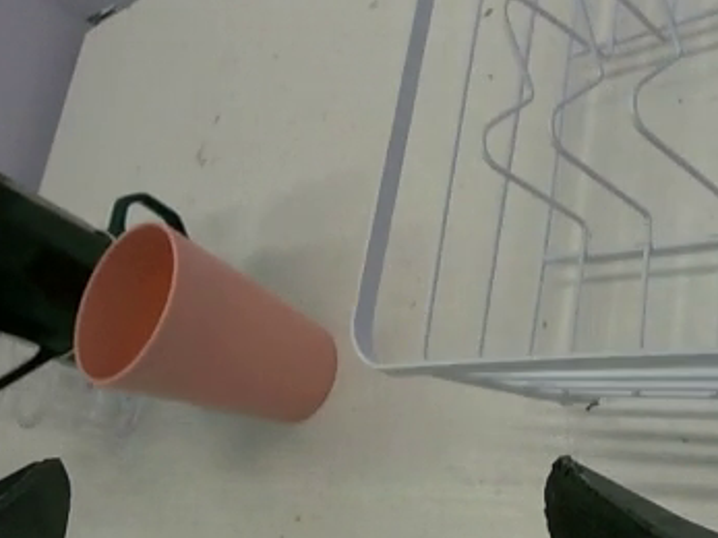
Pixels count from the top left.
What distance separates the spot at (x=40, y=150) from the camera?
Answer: 92.3 centimetres
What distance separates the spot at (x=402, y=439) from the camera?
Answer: 41.6 centimetres
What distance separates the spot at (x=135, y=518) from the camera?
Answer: 54.1 centimetres
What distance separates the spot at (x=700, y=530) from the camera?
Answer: 10.7 centimetres
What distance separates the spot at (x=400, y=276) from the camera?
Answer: 46.2 centimetres
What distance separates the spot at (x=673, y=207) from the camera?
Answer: 36.8 centimetres
